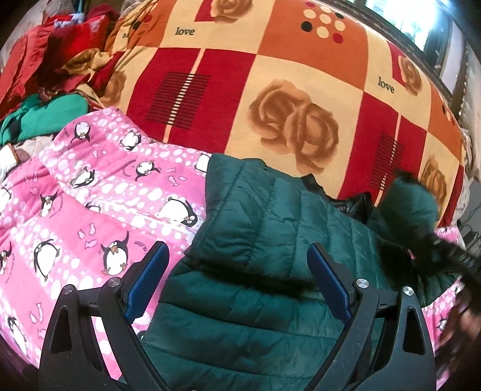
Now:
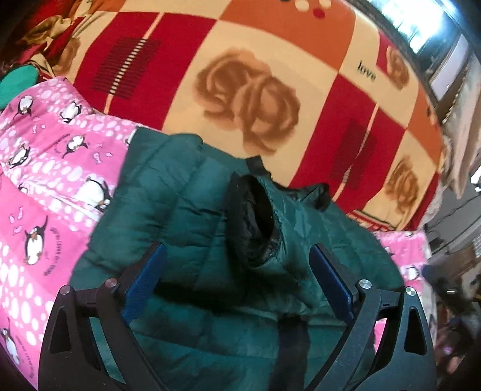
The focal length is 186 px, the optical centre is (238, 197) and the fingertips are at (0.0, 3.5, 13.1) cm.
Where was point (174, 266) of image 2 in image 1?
[272, 261]
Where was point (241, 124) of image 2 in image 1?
[293, 148]
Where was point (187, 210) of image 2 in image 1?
[273, 220]
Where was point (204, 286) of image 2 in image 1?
[294, 276]
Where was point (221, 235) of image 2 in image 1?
[301, 237]
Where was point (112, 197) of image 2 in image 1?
[201, 213]
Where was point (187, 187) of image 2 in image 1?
[269, 202]
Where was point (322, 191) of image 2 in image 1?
[365, 199]
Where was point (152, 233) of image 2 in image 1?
[250, 238]
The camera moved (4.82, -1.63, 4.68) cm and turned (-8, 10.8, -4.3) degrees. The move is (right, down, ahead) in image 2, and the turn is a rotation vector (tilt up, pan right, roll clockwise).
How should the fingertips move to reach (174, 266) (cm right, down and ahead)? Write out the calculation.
In image 1: (272, 261)
Lens distortion: too large to triangulate
Depth by eye ~ 13.8 cm
Right of the camera ~ -5.2 cm
Down from the camera ~ 5.6 cm
Offset = (right, down, depth) - fingertips = (-5.2, 5.6, 13.8) - (0.0, 3.5, 13.1) = (-5.2, 2.1, 0.7) cm
Between the fingers? no
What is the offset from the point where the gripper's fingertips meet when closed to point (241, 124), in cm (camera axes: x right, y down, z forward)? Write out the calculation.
In image 1: (293, 148)
Lens distortion: too large to triangulate
Depth by eye ~ 30.9 cm
Right of the camera ~ 0.6 cm
Down from the camera ~ -12.8 cm
Offset = (right, down, depth) - fingertips = (0.6, -12.8, 30.9) - (0.0, 3.5, 13.1) = (0.6, -16.3, 17.8) cm
Between the fingers? no
